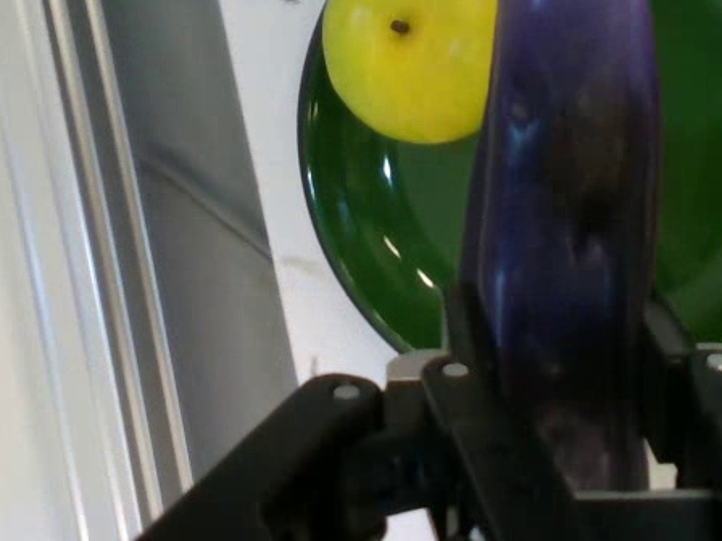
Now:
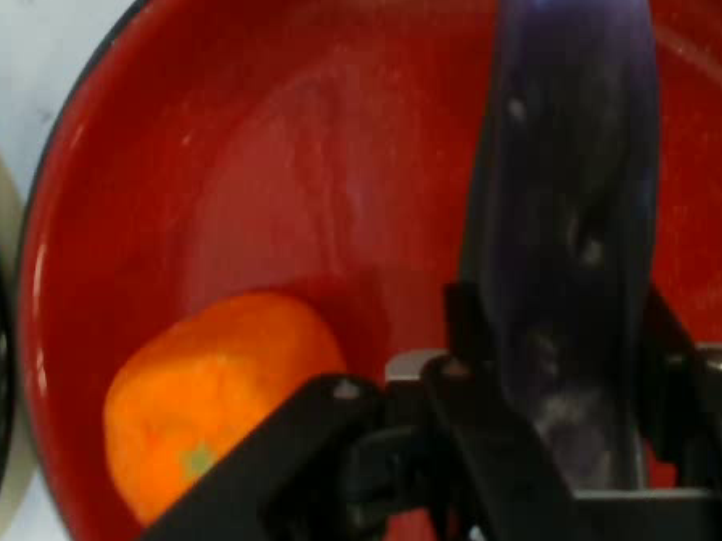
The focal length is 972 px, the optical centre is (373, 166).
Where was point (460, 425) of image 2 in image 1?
on the gripper
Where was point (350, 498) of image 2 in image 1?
moved
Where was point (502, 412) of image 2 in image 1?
on the gripper
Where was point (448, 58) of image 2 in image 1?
out of view
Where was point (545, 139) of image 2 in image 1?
moved
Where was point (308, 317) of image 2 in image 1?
out of view
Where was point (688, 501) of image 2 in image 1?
on the gripper
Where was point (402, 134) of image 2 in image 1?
out of view
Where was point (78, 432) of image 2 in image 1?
out of view
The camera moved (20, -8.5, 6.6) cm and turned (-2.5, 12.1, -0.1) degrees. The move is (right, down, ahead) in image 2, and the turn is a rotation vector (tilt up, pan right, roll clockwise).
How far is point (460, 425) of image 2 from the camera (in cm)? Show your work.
In image 1: it moves with the camera, so can't triangulate
Depth ~ 11.7 cm
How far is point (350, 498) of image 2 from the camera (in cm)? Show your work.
In image 1: it moved, so can't triangulate
Depth ~ 12.7 cm
